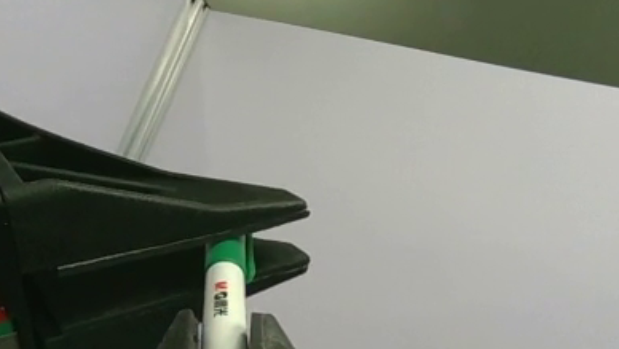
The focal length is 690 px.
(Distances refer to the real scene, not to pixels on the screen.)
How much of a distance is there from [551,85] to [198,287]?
0.72 m

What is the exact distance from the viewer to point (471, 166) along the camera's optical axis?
2.695 feet

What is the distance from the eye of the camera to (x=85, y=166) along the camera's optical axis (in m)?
0.21

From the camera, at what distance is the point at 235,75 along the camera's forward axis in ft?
3.19

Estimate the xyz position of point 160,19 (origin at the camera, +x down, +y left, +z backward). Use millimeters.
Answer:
(-219, 215, -988)

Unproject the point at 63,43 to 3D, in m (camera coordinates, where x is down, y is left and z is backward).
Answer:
(-0.158, 0.300, -0.824)

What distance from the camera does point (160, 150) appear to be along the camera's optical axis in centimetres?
96.6

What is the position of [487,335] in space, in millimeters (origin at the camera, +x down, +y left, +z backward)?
(173, -187, -748)

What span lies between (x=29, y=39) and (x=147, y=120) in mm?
222

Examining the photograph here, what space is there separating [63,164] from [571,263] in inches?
25.68

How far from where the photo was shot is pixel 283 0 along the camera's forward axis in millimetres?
1573

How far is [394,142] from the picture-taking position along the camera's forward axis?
0.86m

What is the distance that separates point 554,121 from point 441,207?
0.15 m

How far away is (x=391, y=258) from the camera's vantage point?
2.661 ft

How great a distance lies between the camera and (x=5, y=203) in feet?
0.49

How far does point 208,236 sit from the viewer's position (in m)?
0.18

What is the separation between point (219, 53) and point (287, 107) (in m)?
0.15

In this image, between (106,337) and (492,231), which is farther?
(492,231)

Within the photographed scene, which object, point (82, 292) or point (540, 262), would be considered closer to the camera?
point (82, 292)

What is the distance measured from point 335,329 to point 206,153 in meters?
0.30
